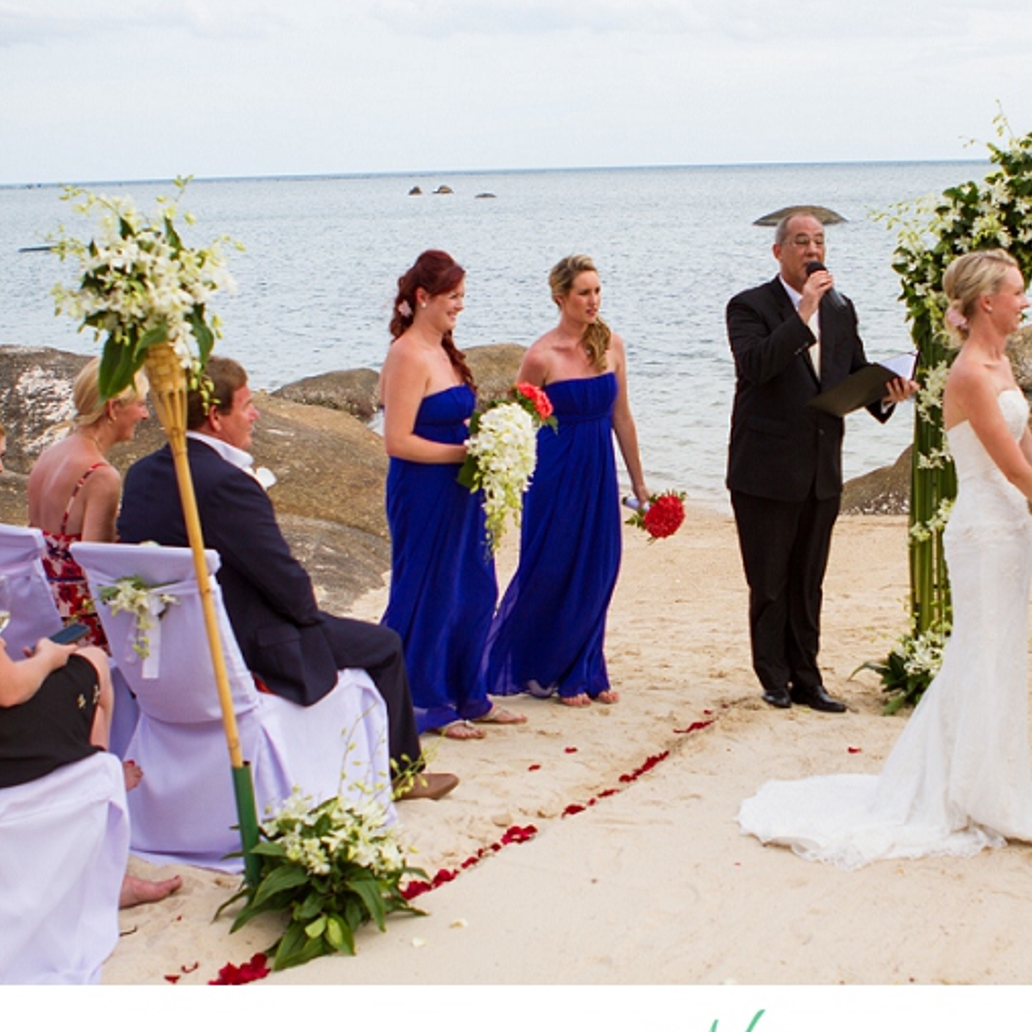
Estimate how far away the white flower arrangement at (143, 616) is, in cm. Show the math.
Edges: (104, 584), (153, 654)
True span ≈ 27.8 cm
Span in the image = √((153 − 104)² + (654 − 584)²) = 85 px
Focal length ≈ 1530 px
Distance = focal length × true span / span in the image = 1530 × 27.8 / 85 = 500.4 cm
